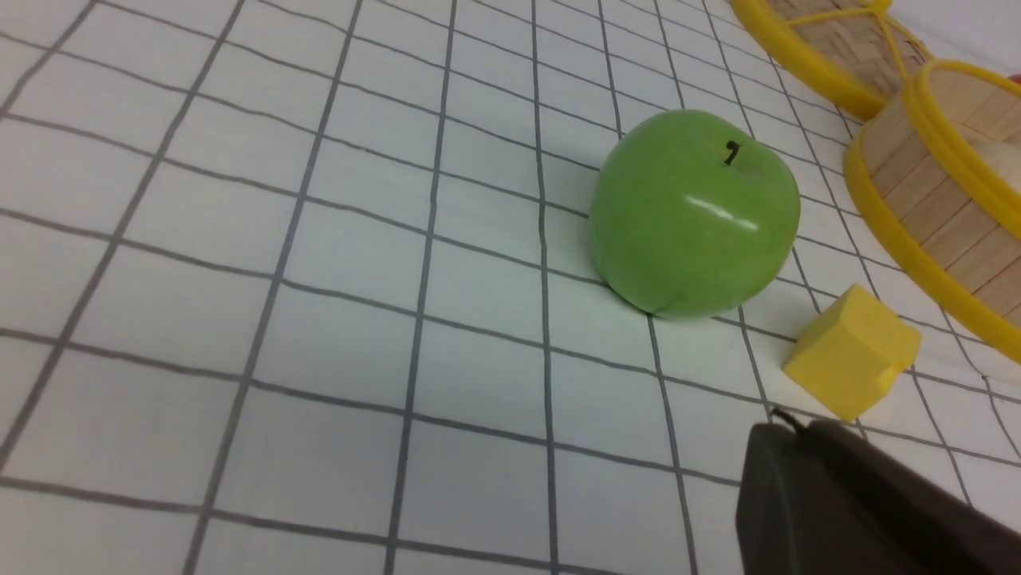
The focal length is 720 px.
Between the green apple and the yellow cube at (x=856, y=348), the bigger one in real life is the green apple.
from the camera's view, the green apple is, relative to the yellow cube at (x=856, y=348), on the left.
the on-screen vertical direction for getting the green apple to the yellow cube at (x=856, y=348) is down
